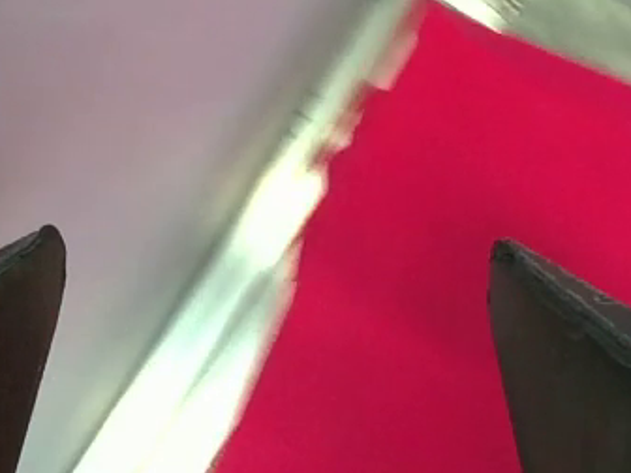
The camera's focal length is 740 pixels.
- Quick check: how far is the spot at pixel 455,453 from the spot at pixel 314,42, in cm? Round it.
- 16cm
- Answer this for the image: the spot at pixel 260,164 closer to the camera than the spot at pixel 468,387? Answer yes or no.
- No
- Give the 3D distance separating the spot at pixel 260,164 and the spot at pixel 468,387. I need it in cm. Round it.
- 13cm
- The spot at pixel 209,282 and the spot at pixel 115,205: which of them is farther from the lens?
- The spot at pixel 209,282
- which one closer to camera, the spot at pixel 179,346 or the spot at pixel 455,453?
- The spot at pixel 455,453
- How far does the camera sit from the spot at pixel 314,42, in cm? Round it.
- 29cm
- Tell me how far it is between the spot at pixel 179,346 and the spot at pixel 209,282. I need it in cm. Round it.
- 3cm
